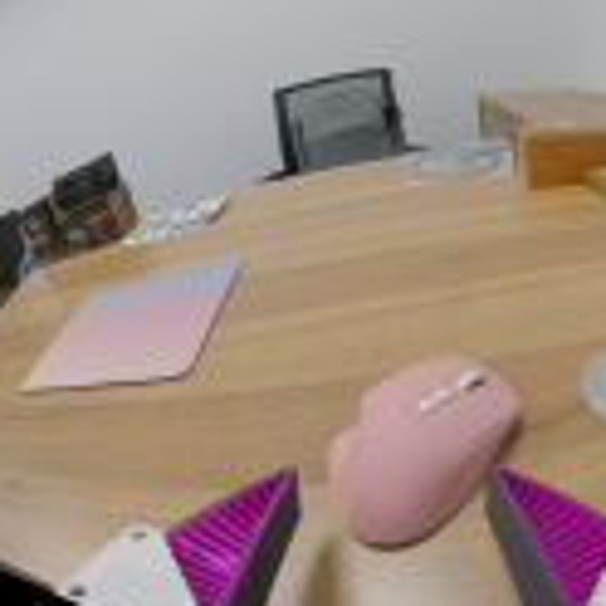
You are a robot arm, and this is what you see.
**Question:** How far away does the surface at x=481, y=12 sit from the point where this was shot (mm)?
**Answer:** 1381 mm.

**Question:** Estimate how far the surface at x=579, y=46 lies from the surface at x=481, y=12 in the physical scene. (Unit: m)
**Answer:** 0.443 m.

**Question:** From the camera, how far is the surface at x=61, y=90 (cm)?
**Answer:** 185.4 cm.

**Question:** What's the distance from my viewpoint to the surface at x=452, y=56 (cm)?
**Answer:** 151.9 cm.

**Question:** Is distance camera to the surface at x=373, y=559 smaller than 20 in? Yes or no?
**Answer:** Yes.

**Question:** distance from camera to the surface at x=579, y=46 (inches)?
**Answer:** 46.8 in.

